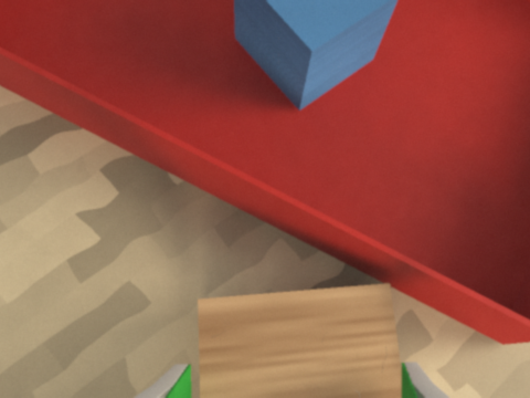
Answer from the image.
Query: The block at column 310, row 40: how far in front of the fingers, along the direction the hand points? Reply in plain English.
Result: Approximately 24 mm.
Query: Measure how far the block at column 300, row 344 sits above or below the gripper's centerline in the wrist view. Reply in plain English.
Result: It's 10 mm up.
Query: What distance is the surface at column 183, row 360 from the robot's fingertips? Reply in plain English.
Result: Roughly 47 mm.
Query: Is the gap between the fingertips and the tray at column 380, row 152 smaller than 200 mm?
Result: yes
Query: Report the distance the block at column 300, row 344 lies ahead of the fingertips along the gripper's heading. Reply in plain English.
Result: 7 mm in the pointing direction.
Query: How deep is the surface at column 396, row 163 relative to the fingertips, in the gripper's pointing direction? Reply in plain English.
Result: About 61 mm.
Query: do i go right to grab the surface at column 396, row 163?
Result: yes
